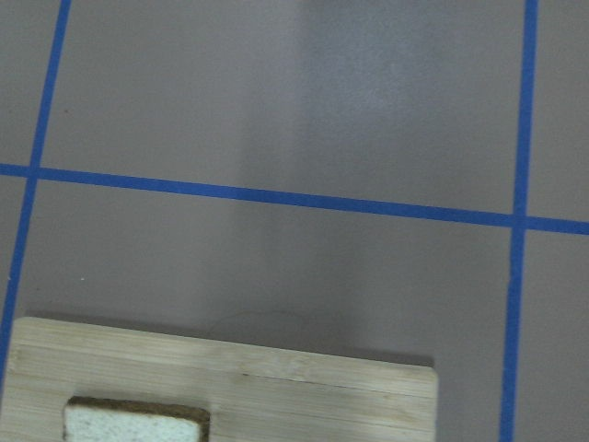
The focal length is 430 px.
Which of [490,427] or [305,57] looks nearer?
[490,427]

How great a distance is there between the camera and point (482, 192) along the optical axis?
1.091ft

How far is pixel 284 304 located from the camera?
1.107 ft

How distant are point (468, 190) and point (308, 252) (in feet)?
0.443

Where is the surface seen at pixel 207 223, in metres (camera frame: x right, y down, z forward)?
(-0.073, 0.003, 0.352)

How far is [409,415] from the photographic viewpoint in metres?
0.302

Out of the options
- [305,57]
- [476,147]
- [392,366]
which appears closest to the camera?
[392,366]

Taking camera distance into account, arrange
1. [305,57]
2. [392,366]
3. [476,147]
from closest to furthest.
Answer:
[392,366], [476,147], [305,57]

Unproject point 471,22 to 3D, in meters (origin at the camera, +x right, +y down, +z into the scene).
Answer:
(0.145, -0.162, 0.350)

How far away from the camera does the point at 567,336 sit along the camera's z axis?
31.4 centimetres

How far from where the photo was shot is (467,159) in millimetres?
337

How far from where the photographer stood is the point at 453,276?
327 millimetres

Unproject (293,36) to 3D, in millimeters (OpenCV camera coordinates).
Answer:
(-2, -157, 365)

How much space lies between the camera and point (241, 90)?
36.3cm

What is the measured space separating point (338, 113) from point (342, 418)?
235 millimetres

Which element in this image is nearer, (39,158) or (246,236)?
(246,236)

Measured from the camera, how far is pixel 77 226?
1.192ft

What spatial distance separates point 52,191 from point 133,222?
80 mm

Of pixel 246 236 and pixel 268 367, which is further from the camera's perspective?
pixel 246 236

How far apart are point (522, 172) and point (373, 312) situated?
0.159 meters

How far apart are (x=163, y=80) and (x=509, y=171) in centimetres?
29.7

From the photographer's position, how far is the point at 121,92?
37.4cm

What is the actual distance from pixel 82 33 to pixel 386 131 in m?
0.288
